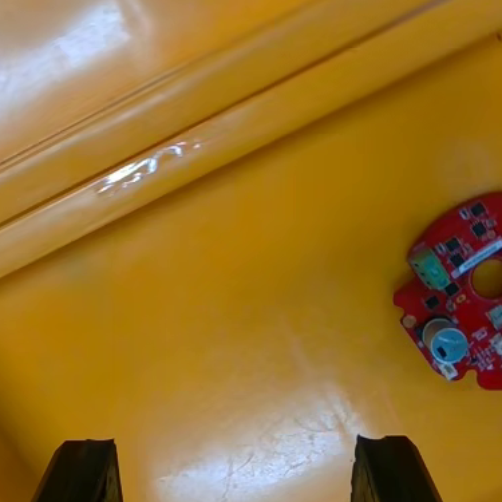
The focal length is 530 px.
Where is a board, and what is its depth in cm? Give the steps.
Position in the image: (487, 291)
Edges: (483, 196), (483, 387)
Size in pixels = 387 − 196 = 191 px
True size ≈ 9.0 cm
Depth = focal length × true size / size in pixels = 530 × 9.0 / 191 = 25.0 cm
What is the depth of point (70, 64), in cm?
22.2
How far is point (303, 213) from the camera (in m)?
0.239
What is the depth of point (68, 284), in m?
0.244
